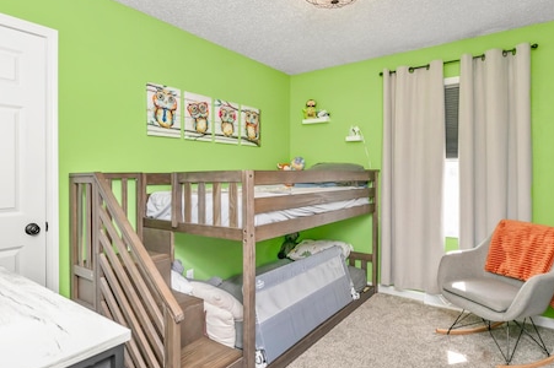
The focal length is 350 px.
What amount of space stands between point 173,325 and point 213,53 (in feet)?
8.37

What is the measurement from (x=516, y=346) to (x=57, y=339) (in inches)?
111

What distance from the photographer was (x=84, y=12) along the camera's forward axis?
2.37m

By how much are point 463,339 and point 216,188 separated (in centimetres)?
212

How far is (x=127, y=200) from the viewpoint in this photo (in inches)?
91.2

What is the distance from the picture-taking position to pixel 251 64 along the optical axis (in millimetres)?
3709

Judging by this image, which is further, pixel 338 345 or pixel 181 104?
pixel 181 104

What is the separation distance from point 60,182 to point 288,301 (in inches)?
65.6

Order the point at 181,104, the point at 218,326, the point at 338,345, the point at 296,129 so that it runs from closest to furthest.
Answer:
the point at 218,326 < the point at 338,345 < the point at 181,104 < the point at 296,129

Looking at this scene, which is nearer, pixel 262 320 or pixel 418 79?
pixel 262 320

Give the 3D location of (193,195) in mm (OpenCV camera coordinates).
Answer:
(-535, 81, 2244)

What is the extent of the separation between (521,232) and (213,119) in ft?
8.77

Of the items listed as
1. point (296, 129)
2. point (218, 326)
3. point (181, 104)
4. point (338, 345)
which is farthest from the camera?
point (296, 129)

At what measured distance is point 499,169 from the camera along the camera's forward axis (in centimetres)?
292

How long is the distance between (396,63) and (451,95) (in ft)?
2.01

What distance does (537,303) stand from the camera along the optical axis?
216 cm

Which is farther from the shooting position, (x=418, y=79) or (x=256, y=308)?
(x=418, y=79)

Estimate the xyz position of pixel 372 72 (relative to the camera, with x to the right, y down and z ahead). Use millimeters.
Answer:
(967, -1109, 3674)

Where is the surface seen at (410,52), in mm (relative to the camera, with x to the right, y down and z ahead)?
(1262, -1231, 3450)

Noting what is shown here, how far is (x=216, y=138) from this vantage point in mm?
3313

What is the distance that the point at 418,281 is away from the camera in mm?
3287

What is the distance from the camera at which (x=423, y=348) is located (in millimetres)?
2398

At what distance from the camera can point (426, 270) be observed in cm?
325
